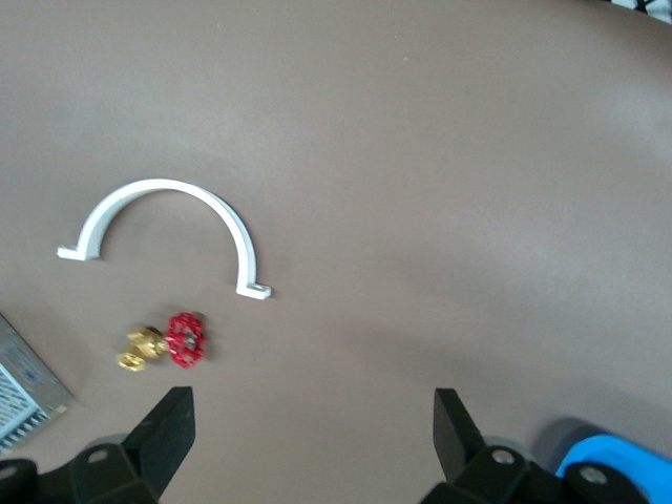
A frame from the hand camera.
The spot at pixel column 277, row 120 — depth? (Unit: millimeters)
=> 384mm
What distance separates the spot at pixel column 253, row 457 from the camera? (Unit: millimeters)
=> 427mm
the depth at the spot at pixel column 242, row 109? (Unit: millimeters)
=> 383mm
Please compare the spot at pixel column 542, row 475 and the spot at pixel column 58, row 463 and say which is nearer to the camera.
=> the spot at pixel column 542, row 475
